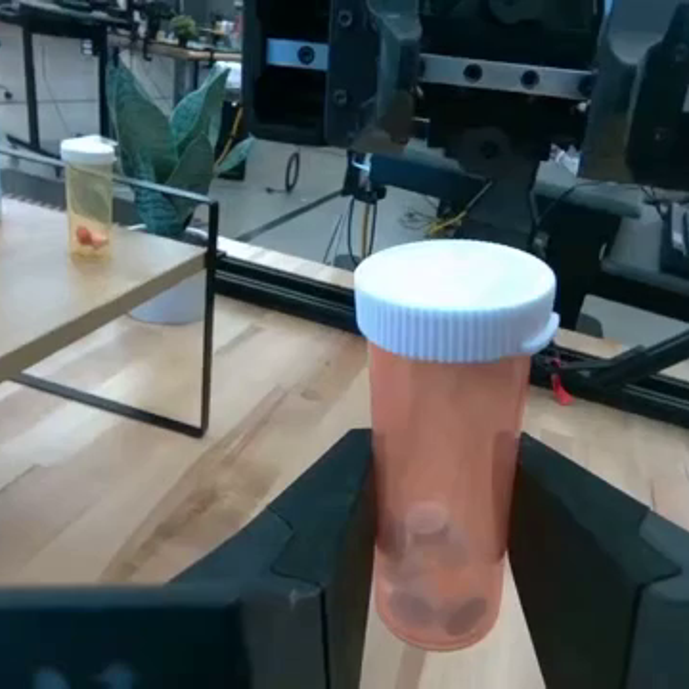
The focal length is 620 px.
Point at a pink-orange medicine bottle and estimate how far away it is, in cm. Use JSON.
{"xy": [456, 295], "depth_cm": 7.0}
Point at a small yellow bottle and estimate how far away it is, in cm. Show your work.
Position in the image: (90, 155)
Edges: (88, 138), (88, 255)
Apparent size = 255 - 138 = 117 px
Real size ≈ 6.4 cm
Depth = focal length · real size / apparent size = 620 · 6.4 / 117 = 33.9 cm
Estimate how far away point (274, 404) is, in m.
0.514
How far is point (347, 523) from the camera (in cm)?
7.2
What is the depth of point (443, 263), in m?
0.080
